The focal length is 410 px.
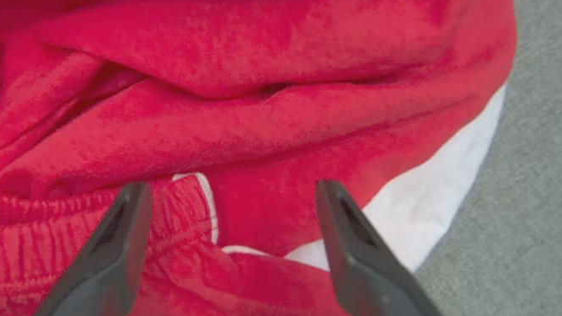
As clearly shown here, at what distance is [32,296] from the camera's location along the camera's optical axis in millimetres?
104

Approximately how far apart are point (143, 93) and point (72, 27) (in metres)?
0.032

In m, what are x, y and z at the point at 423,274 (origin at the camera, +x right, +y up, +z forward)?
(0.053, -0.043, 0.158)

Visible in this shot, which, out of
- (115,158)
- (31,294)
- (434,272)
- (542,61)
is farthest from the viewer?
(542,61)

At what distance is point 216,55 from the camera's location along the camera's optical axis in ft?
0.422

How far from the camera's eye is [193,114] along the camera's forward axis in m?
0.132

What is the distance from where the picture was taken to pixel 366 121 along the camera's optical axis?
0.455ft

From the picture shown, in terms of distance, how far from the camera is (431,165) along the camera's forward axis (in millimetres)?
152

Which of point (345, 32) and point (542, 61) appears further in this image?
point (542, 61)

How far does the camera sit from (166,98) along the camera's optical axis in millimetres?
136

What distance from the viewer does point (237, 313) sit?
0.124 metres

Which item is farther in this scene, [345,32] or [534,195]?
[534,195]

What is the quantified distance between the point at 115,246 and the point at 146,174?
0.170 ft

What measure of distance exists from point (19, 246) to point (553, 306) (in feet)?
0.618

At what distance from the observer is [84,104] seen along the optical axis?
5.46 inches

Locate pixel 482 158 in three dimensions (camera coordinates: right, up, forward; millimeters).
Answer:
(74, 0, 158)

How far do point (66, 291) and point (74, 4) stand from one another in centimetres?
10.4

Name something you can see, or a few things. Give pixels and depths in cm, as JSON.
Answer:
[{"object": "red shorts", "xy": [177, 51], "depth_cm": 12.8}]
